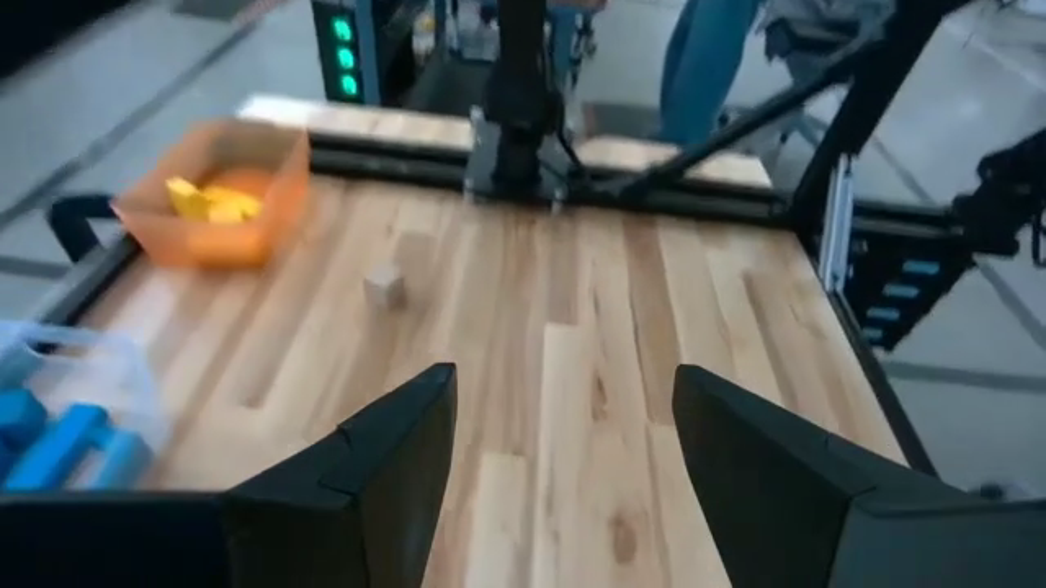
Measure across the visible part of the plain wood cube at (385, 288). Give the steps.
Actual span ≈ 4.2 cm
Edge pixels: (385, 263), (385, 307)
Span in the image = 307 − 263 = 44 px
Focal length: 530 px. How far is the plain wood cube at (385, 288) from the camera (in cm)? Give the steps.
Distance from the camera = focal length × actual span / span in the image = 530 × 4.2 / 44 = 50.6 cm
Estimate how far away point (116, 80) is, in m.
2.73
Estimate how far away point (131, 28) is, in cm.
319.3
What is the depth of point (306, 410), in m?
0.42
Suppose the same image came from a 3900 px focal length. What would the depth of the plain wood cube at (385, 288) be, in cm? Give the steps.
Distance from the camera = focal length × actual span / span in the image = 3900 × 4.2 / 44 = 372.3 cm
